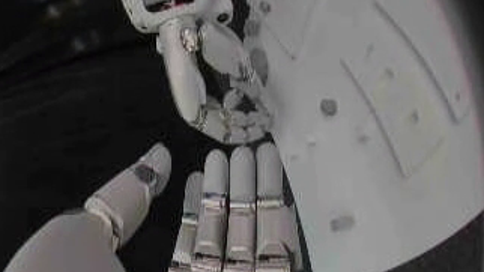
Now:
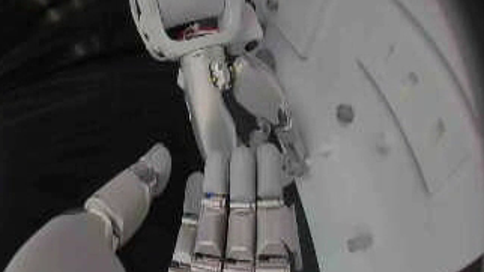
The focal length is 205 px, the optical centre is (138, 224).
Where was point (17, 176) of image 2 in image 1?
[17, 171]
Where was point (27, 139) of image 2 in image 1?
[27, 134]
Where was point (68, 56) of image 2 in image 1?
[67, 51]
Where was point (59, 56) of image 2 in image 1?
[58, 52]
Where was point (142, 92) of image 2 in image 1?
[140, 87]
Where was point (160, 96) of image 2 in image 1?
[158, 92]
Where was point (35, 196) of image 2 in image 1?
[35, 190]
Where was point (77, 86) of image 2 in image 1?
[76, 82]
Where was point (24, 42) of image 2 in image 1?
[24, 39]
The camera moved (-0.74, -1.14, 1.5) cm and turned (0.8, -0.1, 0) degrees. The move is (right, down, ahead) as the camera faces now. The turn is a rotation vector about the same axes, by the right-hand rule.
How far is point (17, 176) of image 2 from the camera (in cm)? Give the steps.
Same point in image 1: (17, 171)
Lens distortion: too large to triangulate
Estimated depth ≈ 91.1 cm
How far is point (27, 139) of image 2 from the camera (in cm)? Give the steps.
Same point in image 1: (27, 134)
Lens distortion: too large to triangulate
Estimated depth ≈ 100.5 cm
